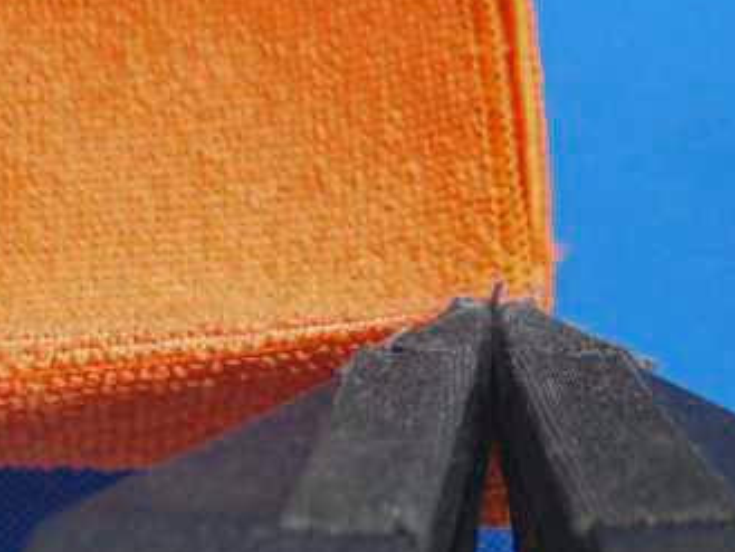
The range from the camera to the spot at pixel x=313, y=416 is 10.3 cm.
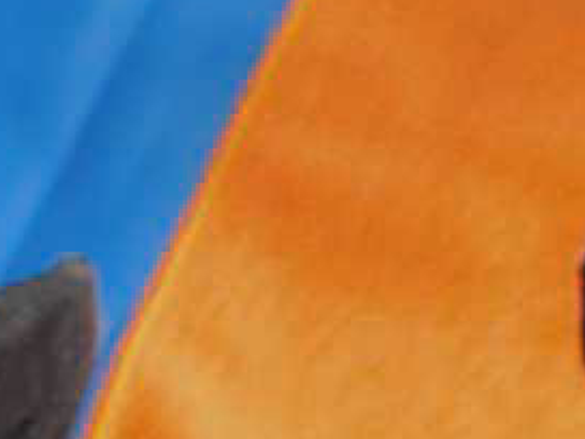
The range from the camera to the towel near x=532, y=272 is 34.7 cm.
